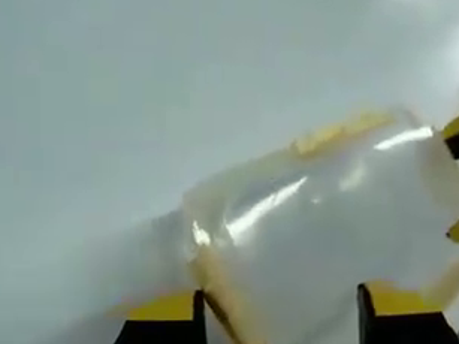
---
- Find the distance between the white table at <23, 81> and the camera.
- 6.9 inches
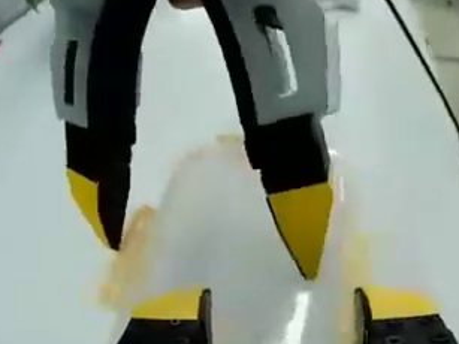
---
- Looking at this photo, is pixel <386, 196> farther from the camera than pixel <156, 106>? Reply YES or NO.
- NO
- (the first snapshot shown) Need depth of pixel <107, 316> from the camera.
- 5.9 inches
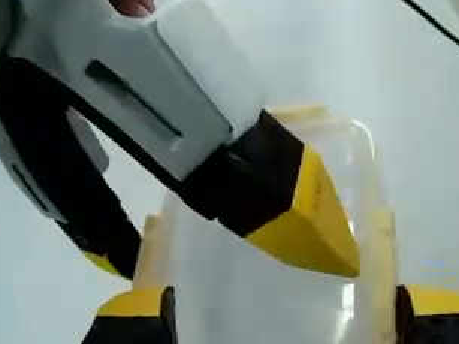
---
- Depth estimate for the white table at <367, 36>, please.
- 10.3 inches
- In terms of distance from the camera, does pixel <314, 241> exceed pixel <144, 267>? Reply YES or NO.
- NO
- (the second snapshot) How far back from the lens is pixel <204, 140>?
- 11.9 inches
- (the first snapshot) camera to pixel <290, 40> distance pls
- 10.5 inches
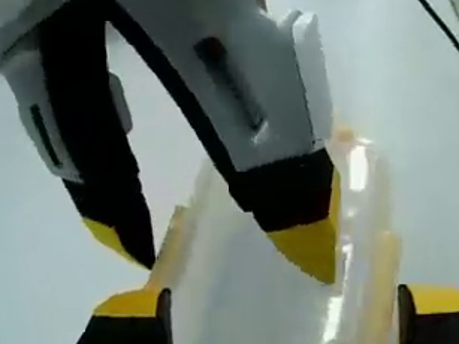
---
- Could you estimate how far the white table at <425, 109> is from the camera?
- 9.2 inches
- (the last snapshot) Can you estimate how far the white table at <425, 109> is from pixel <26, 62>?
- 11.1 inches
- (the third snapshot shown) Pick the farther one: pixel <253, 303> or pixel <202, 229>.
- pixel <202, 229>
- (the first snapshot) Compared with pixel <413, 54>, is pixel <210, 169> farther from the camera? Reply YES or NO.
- NO
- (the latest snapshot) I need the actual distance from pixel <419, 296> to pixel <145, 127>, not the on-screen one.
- 12.3 inches
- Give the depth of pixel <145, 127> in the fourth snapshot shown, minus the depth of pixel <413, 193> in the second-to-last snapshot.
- 6.5 inches
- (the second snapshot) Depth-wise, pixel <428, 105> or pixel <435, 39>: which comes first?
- pixel <428, 105>
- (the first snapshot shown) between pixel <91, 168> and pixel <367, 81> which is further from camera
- pixel <367, 81>
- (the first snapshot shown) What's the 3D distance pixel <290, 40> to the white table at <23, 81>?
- 8.9 inches
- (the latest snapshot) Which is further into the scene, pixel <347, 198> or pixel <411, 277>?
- pixel <347, 198>
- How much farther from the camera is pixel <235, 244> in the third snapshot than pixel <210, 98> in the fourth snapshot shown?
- 5.8 inches
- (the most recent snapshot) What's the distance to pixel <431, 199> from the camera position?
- 7.6 inches
